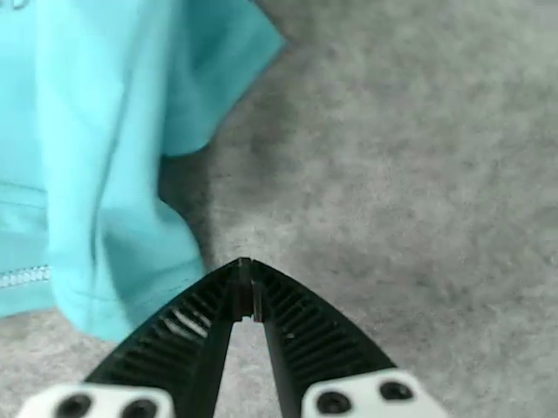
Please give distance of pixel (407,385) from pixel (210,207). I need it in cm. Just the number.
11.5

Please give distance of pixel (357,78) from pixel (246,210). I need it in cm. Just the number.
7.1

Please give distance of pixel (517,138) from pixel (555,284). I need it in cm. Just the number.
6.6

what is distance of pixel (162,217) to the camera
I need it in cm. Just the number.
14.2

